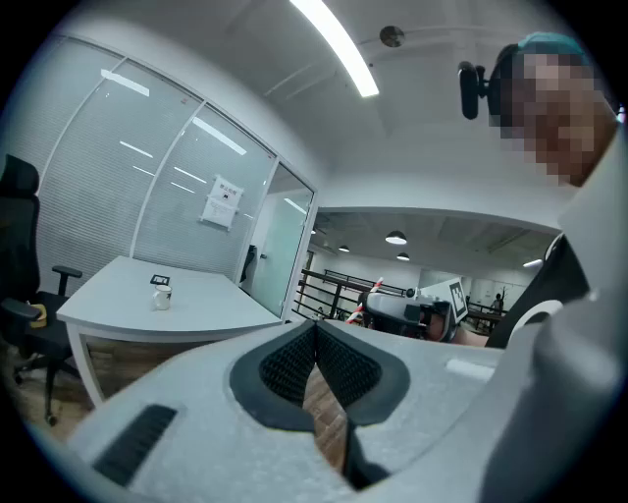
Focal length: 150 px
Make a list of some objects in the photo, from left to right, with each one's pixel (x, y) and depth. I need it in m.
1. white paper sign: [215, 211], 1.314 m
2. white paper sign: [223, 191], 1.338 m

